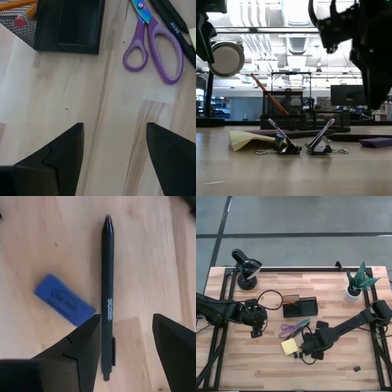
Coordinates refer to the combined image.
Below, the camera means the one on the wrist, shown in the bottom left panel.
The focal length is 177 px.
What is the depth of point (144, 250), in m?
0.149
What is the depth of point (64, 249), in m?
0.135
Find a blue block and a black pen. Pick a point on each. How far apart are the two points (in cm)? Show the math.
Blue block: pixel (63, 299), depth: about 14.1 cm
Black pen: pixel (107, 294), depth: about 14.8 cm
Gap in the image plane: about 3.5 cm
Depth gap = 14.8 - 14.1 = 0.7 cm
Distance = sqrt(gap in the image plane^2 + depth gap^2) = sqrt(3.5^2 + 0.7^2) = 3.6 cm
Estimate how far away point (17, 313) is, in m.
0.141
